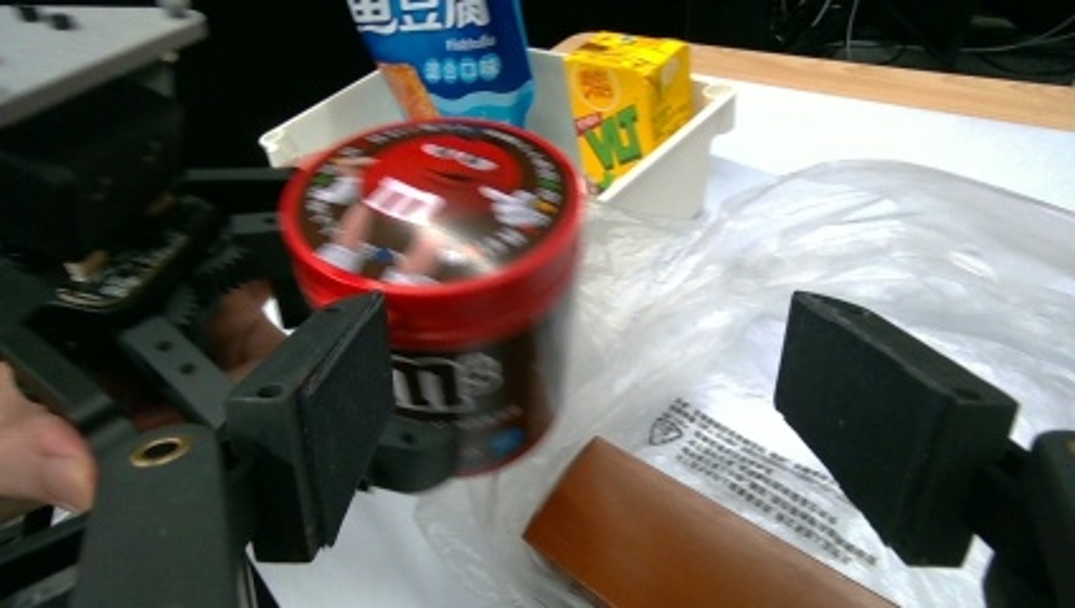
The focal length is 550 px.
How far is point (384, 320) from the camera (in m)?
0.102
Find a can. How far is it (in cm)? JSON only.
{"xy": [432, 211], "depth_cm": 11.4}
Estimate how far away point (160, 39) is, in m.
0.136
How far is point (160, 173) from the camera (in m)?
0.156
